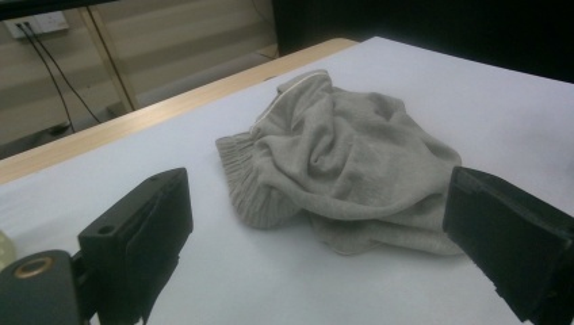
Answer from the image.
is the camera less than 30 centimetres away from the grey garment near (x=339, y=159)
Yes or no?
yes
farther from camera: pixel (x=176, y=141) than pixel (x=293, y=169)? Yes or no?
yes
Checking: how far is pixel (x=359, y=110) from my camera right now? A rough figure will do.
~25 centimetres
